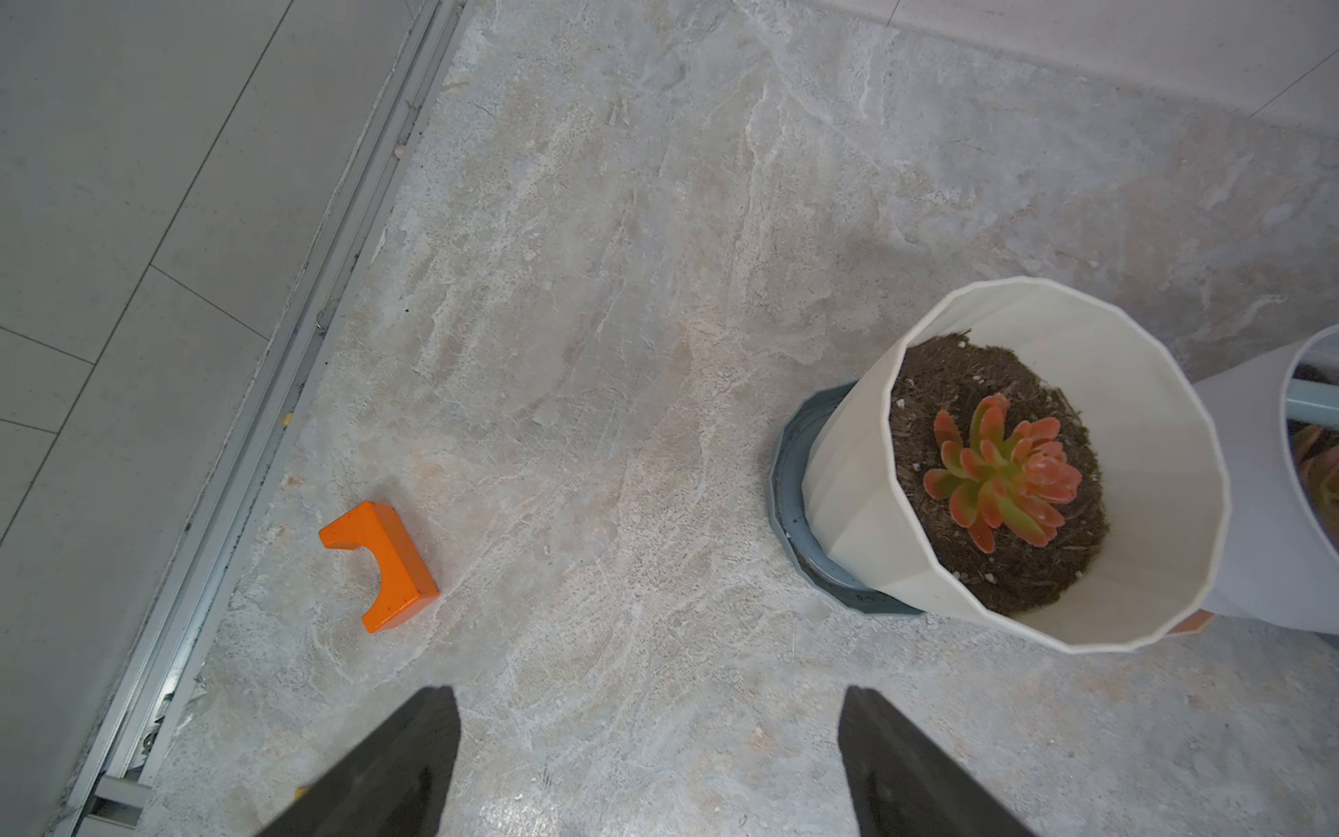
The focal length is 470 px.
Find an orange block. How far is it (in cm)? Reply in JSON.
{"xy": [369, 527], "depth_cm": 25.5}
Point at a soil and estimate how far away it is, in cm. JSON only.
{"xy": [955, 373], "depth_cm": 23.0}
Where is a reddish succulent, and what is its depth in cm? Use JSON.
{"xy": [1001, 480], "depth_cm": 20.3}
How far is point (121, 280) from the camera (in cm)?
24.5
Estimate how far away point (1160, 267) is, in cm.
36.0
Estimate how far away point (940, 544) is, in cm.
21.5
